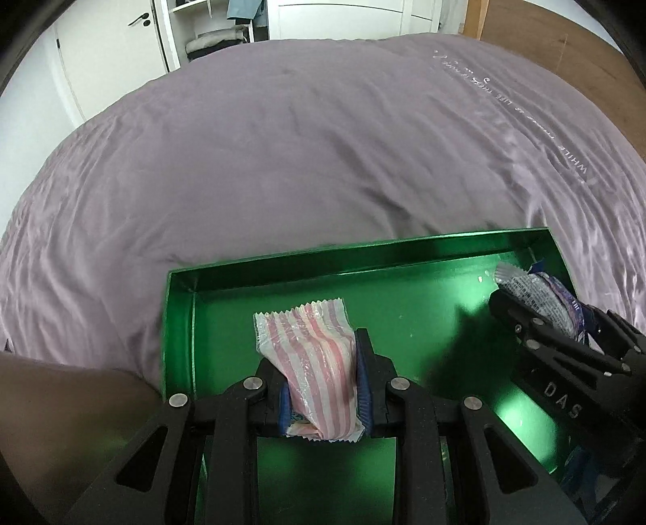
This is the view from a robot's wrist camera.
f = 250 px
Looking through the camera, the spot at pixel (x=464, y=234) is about 147 millimeters away.
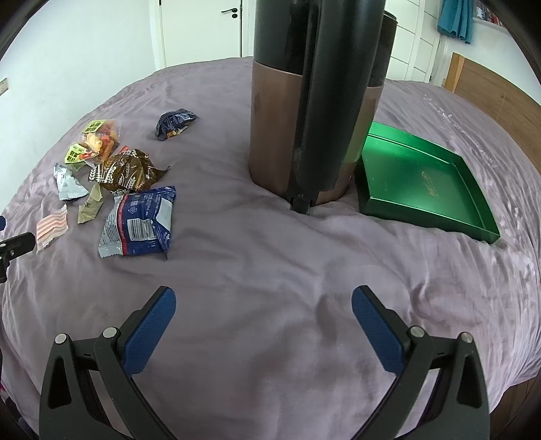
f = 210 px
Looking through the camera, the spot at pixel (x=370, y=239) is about 183 millimeters away.
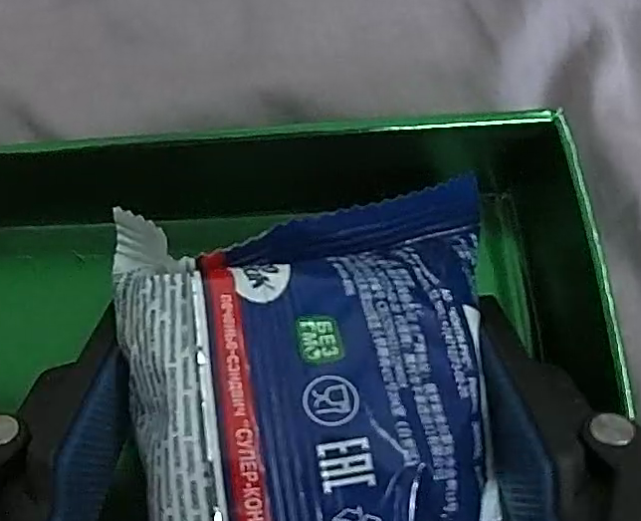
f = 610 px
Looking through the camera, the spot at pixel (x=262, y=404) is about 78 millimeters away.
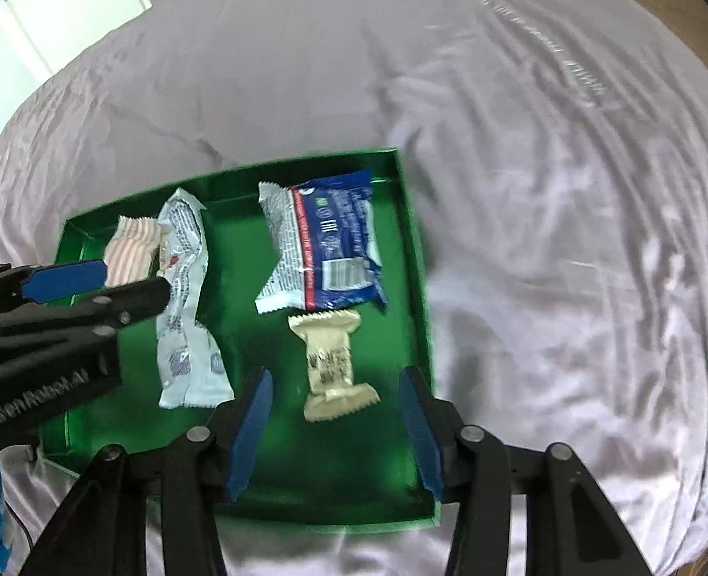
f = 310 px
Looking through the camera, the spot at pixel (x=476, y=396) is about 153 millimeters away.
